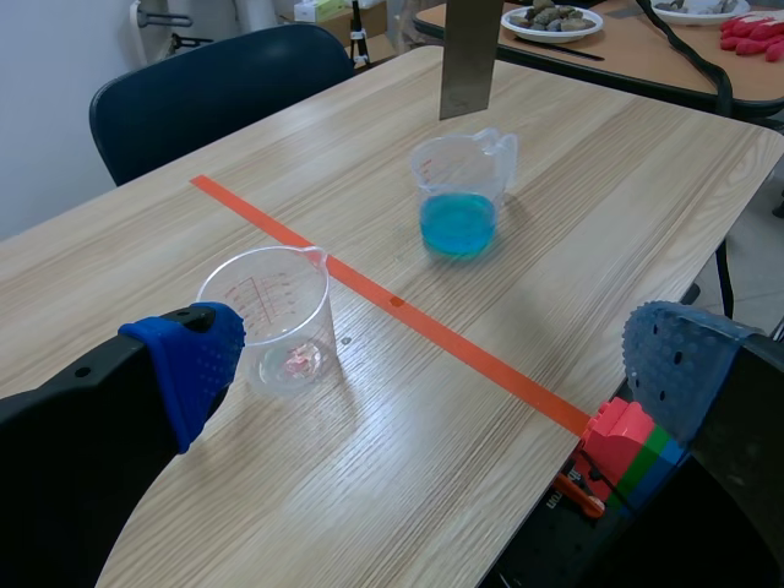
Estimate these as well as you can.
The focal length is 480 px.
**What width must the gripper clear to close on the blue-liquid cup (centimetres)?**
8.2 centimeters

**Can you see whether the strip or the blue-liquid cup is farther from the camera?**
the blue-liquid cup

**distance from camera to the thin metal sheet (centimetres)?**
34.8 centimeters

